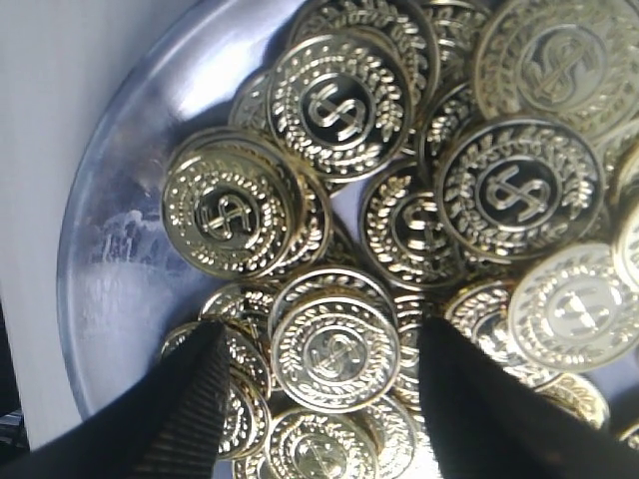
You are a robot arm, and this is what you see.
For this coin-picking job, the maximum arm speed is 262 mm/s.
Is the point at (579, 352) nearer the camera than the point at (292, 422), or is it the reverse?
Answer:
the point at (579, 352)
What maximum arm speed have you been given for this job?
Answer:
The maximum arm speed is 262 mm/s.
Estimate the distance between the camera and the plate near (130, 250). Measure in millimeters.
Answer:
around 134mm
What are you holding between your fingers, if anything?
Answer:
I don't appear to be holding anything.
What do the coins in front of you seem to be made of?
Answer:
They look like shiny gold-coloured metal, or plastic finished to look like it.
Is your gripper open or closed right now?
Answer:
My gripper is open.
Tell me if the point at (156, 347) is nearer to the camera than 200mm. Answer yes or no.
Answer:
yes
